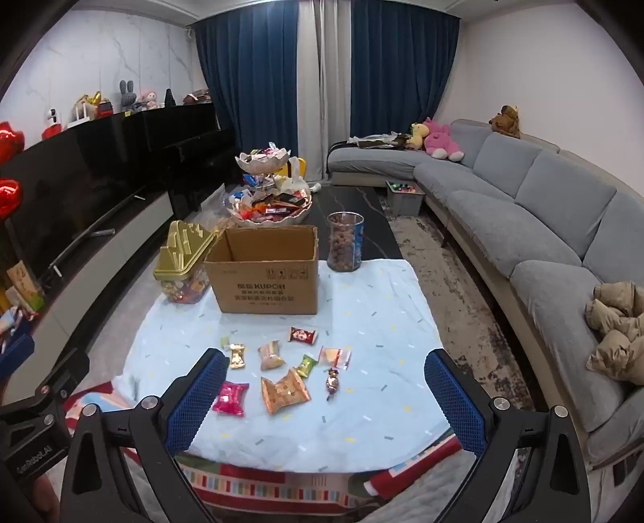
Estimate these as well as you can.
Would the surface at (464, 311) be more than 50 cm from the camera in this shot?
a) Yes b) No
a) Yes
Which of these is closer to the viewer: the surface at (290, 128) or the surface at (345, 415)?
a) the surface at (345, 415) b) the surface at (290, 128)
a) the surface at (345, 415)
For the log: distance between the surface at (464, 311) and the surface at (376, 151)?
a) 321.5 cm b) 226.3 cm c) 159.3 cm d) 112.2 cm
c) 159.3 cm
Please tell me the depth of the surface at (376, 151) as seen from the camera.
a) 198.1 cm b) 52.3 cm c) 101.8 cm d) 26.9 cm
a) 198.1 cm
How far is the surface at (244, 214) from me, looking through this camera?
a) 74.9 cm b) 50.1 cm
a) 74.9 cm
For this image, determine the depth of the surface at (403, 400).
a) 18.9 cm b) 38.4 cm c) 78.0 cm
b) 38.4 cm
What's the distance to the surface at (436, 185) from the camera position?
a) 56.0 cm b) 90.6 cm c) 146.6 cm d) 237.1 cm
c) 146.6 cm
